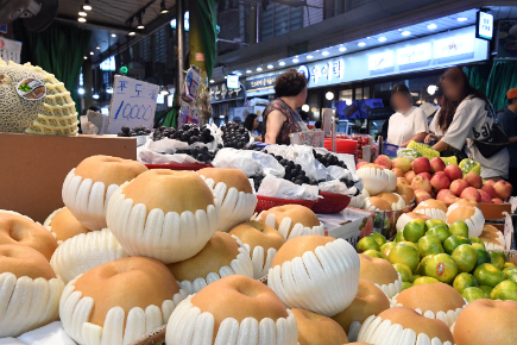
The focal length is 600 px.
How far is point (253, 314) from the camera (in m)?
0.784
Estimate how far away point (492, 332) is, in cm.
97.6
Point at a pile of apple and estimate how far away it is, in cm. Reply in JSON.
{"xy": [445, 181], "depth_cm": 248.1}
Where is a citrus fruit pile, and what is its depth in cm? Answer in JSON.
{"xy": [452, 262], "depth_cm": 142.8}
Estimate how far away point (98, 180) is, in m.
0.988
